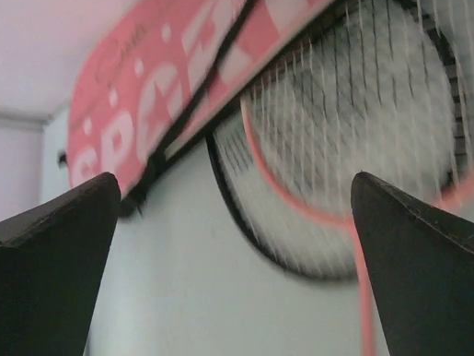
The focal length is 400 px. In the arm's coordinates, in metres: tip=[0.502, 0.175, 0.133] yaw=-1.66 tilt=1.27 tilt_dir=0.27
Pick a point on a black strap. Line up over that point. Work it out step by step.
Black strap: pixel (155, 171)
Going straight down, the gripper lands at: (392, 195)
Offset right in the image ≈ -0.229 m
Offset up in the image ≈ 0.038 m
Image right, in the arm's axes = (cos(yaw), sin(yaw)) = (cos(-1.66), sin(-1.66)) = (-0.089, -0.996)
Image up, in the arm's axes = (-sin(yaw), cos(yaw)) = (0.996, -0.089)
Move = offset right × image right + offset up × image up = -0.229 × (-0.089, -0.996) + 0.038 × (0.996, -0.089) = (0.058, 0.225) m
Target = tip + move = (0.502, 0.175) + (0.058, 0.225) = (0.560, 0.400) m
Length of the move = √(0.058² + 0.225²) = 0.232 m
Lined up before moving (within 0.02 m)? 0.232 ≥ 0.02, so no
